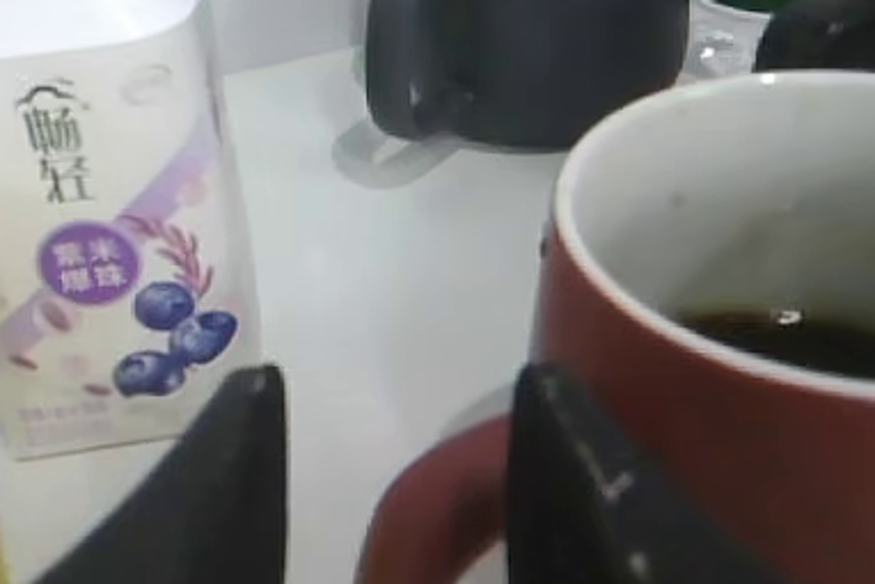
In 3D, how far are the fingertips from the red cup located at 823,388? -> 4.5 centimetres
